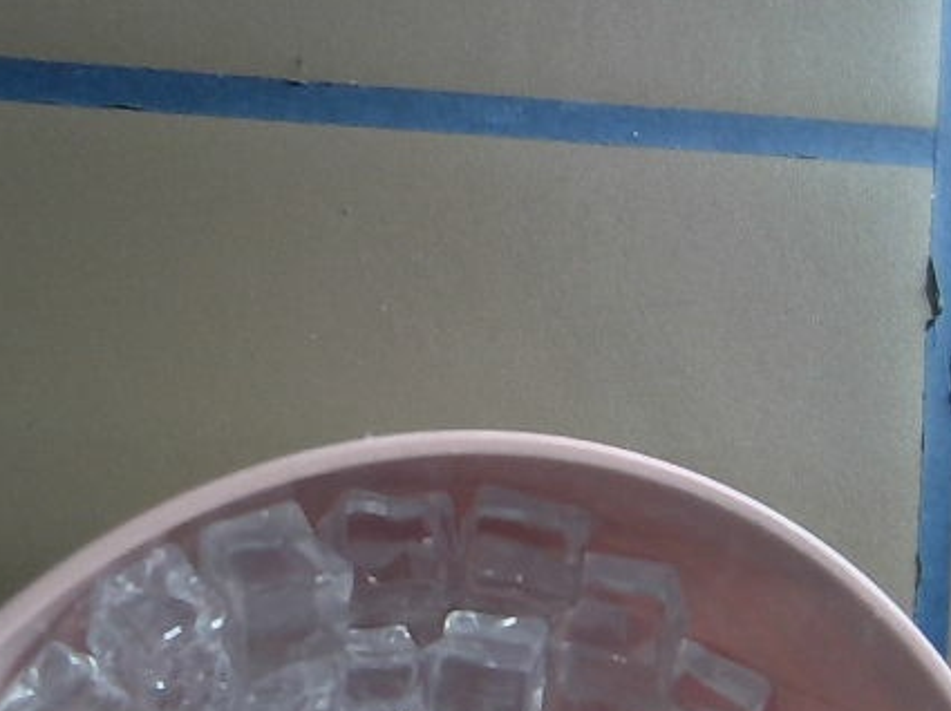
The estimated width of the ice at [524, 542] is 2.3 cm.
